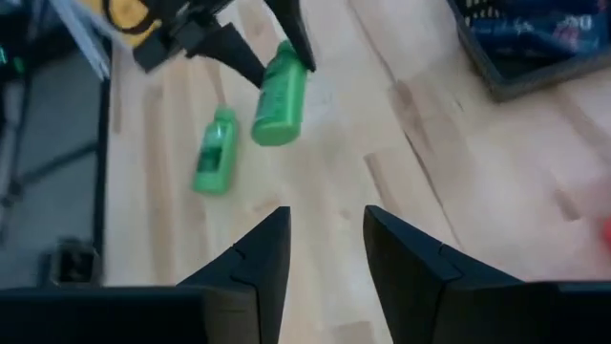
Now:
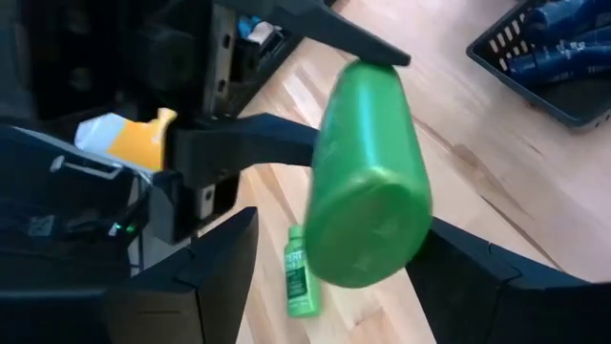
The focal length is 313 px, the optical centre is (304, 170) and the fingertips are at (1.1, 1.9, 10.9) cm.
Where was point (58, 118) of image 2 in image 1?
out of view
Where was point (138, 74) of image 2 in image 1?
out of view
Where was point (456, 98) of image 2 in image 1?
[416, 39]
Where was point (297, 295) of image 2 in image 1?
[207, 170]
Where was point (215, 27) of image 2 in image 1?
out of view
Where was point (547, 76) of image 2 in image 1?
[495, 46]
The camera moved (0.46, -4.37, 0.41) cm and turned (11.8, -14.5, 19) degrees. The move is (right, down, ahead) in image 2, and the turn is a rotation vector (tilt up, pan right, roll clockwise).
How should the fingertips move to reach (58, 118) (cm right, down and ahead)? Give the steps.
Match in image 1: out of view, so can't triangulate
Depth by eye ≈ 10.0 cm
Right of the camera = (x - centre x) * depth / focal length = (58 - 304) * 10.0 / 313 = -7.9 cm
Down from the camera = (y - centre y) * depth / focal length = (118 - 170) * 10.0 / 313 = -1.7 cm
From the fingertips = (right, down, depth) - fingertips = (-7.9, -1.7, 10.0) - (1.1, 1.9, 10.9) = (-9.0, -3.6, -0.9) cm
Between the fingers? no
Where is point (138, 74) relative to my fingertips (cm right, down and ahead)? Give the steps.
Match in image 1: out of view, so can't triangulate
Depth by eye ≈ 12.4 cm
Right of the camera = (x - centre x) * depth / focal length = (138 - 304) * 12.4 / 313 = -6.6 cm
Down from the camera = (y - centre y) * depth / focal length = (74 - 170) * 12.4 / 313 = -3.8 cm
From the fingertips = (right, down, depth) - fingertips = (-6.6, -3.8, 12.4) - (1.1, 1.9, 10.9) = (-7.7, -5.7, 1.5) cm
Between the fingers? no
